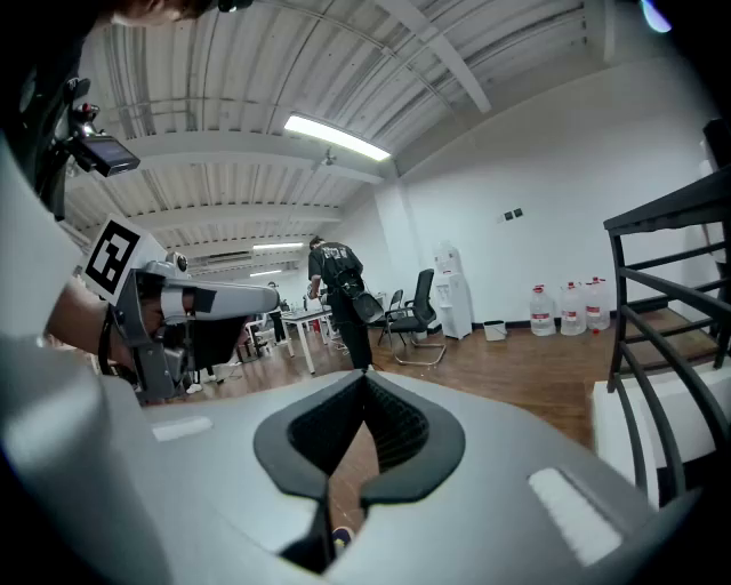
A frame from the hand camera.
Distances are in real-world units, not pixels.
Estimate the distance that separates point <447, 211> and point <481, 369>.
The distance is about 1.67 m.

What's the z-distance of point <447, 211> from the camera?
Depth: 1.82 m.

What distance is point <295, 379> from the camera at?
Depth: 1.63 m.

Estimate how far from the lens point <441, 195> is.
1.82 m or so.

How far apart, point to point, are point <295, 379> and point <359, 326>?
0.99 m or so.

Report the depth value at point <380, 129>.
About 1.59 m.

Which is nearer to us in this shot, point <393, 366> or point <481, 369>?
Pretty sure it's point <481, 369>.

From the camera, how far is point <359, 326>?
It's 1.37 m away.

